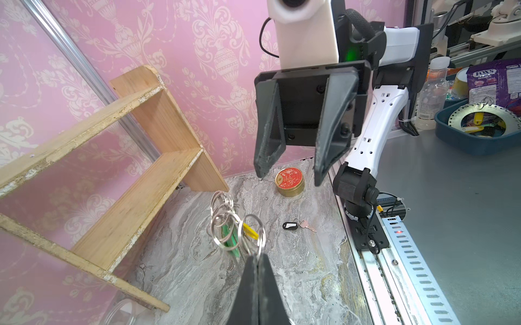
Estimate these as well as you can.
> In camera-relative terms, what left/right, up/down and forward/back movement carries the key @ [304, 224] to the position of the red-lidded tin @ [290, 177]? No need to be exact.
left: 1 inch, up: 5 inches, forward: 4 inches
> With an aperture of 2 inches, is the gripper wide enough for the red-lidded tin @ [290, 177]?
no
